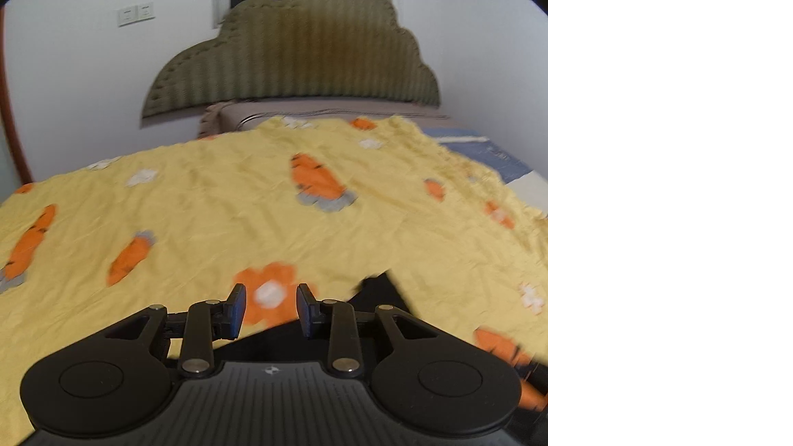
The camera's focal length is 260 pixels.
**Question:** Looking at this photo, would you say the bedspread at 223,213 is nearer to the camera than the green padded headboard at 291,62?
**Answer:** Yes.

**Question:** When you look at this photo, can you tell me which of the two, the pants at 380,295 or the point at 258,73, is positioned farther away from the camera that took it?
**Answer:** The point at 258,73.

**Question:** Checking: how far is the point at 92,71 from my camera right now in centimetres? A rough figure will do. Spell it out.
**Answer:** Eighty centimetres.

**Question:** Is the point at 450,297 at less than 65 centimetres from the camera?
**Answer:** Yes.

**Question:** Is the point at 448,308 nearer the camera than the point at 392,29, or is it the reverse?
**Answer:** The point at 448,308.

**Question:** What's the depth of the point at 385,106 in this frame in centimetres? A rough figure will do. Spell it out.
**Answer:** One hundred twenty-seven centimetres.

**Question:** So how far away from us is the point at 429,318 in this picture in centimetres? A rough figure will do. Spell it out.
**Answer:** Twenty-five centimetres.

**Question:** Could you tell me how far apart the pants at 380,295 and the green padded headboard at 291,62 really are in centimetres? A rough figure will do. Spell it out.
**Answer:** One hundred twenty-five centimetres.

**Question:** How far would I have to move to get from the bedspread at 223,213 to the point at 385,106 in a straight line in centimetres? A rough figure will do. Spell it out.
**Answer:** One hundred thirty-three centimetres.

